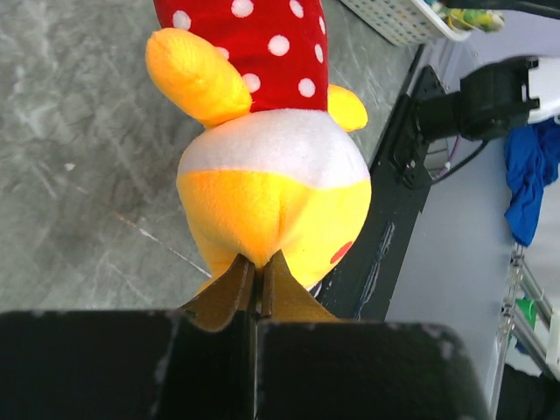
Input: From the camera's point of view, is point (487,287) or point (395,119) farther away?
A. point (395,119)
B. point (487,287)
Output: B
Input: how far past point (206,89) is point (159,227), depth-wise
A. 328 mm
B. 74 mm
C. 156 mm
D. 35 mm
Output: C
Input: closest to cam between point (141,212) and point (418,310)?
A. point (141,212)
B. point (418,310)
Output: A
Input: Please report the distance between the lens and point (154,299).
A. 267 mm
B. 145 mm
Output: A
